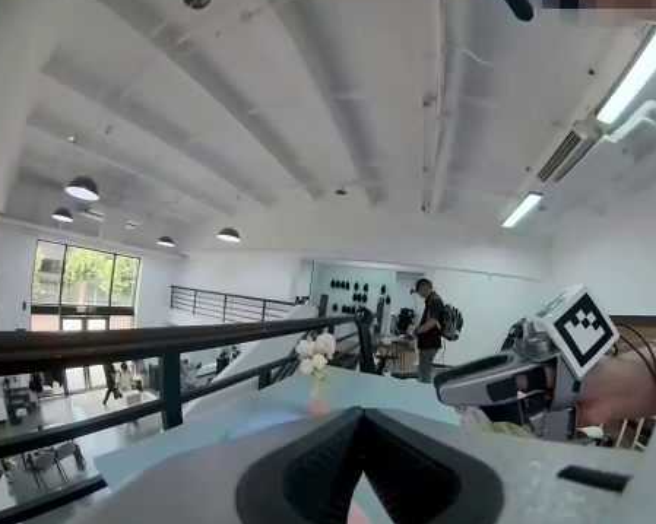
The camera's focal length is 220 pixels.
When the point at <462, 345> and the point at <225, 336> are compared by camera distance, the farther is the point at <462, 345>.
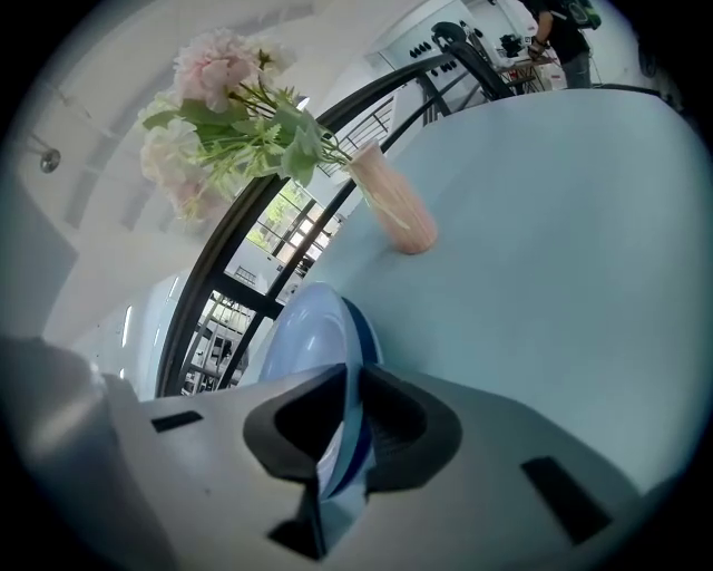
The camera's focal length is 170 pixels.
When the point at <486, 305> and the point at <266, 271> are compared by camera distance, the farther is the point at <266, 271>.
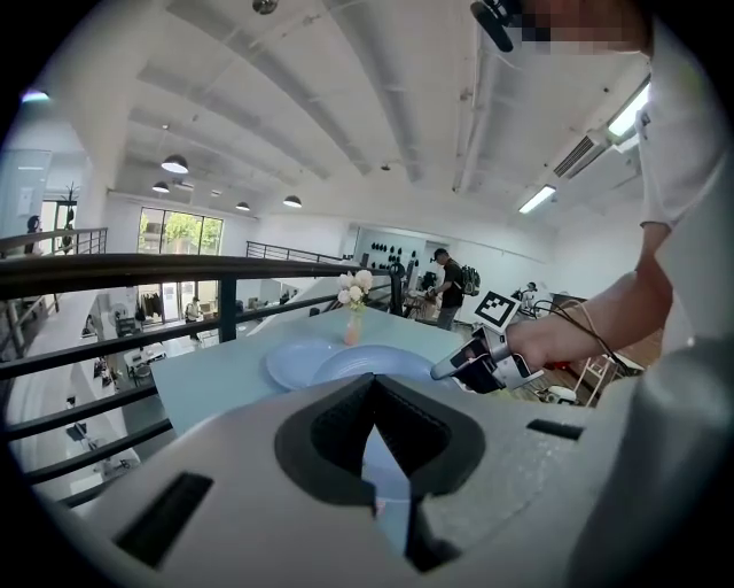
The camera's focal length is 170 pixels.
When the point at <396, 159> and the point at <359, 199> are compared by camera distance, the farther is the point at <359, 199>.
